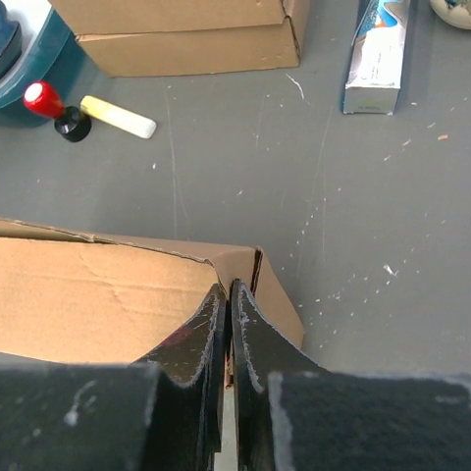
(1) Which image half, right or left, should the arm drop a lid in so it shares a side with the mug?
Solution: right
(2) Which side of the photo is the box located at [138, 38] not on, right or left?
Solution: right
